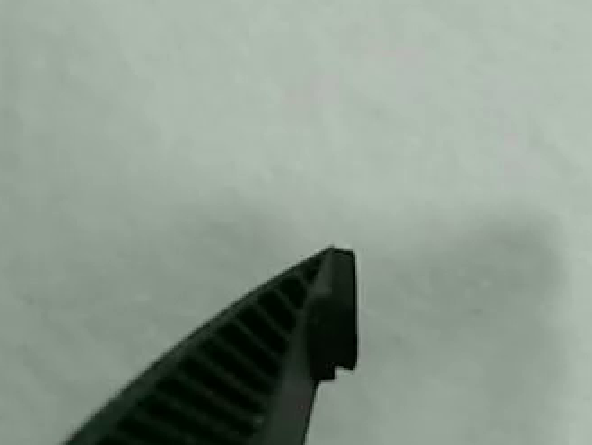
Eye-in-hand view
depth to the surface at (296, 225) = 15 cm
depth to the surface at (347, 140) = 15 cm
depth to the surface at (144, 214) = 15 cm
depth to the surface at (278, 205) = 15 cm
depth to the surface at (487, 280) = 14 cm
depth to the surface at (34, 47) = 16 cm
